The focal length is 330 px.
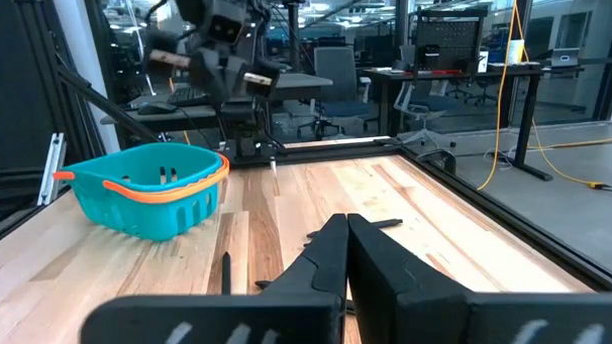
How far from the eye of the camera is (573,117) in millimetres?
4579

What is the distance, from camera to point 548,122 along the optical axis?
180.83 inches

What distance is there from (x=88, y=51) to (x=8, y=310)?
2872mm

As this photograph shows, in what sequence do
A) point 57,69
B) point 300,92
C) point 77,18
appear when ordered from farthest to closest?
point 77,18 → point 300,92 → point 57,69

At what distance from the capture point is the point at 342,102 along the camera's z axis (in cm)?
334.0

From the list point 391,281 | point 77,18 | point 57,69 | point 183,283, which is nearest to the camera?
point 391,281

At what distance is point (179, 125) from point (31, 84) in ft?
1.645

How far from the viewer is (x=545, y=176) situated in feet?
9.645

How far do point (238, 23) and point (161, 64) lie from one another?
0.393 ft

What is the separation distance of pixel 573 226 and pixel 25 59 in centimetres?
287.2

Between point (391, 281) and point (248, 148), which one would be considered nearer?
point (391, 281)

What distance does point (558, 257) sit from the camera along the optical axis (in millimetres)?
403

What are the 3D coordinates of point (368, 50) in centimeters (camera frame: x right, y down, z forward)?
(73.0, -142.3, 382.1)

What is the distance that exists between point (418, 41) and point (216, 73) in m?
2.249

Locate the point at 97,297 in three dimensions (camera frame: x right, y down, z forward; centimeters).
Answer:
(-23.2, 13.9, 36.8)

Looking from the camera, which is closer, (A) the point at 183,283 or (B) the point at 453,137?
(A) the point at 183,283

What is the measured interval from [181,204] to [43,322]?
18.7 centimetres

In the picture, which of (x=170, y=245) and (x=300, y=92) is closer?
(x=170, y=245)

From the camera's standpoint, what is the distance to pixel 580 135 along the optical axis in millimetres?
4057

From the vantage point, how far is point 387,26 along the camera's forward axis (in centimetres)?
376.3

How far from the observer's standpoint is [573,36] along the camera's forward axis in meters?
4.132

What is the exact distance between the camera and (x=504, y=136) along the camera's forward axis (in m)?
3.903

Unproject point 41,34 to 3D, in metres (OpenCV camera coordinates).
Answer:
(-0.476, -0.248, 0.599)
